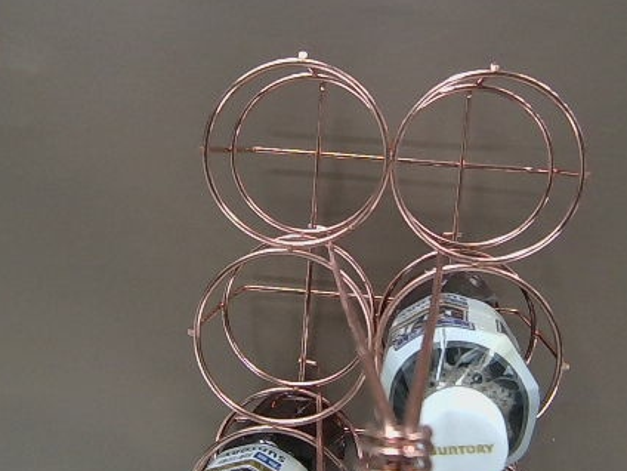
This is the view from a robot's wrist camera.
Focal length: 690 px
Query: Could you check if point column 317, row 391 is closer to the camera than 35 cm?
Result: no
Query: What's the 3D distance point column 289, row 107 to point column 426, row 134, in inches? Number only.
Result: 3.6
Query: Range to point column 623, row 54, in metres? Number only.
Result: 0.426
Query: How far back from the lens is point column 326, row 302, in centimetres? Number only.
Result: 44.7
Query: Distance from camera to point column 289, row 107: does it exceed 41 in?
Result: no
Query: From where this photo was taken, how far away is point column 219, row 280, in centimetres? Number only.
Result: 45.1
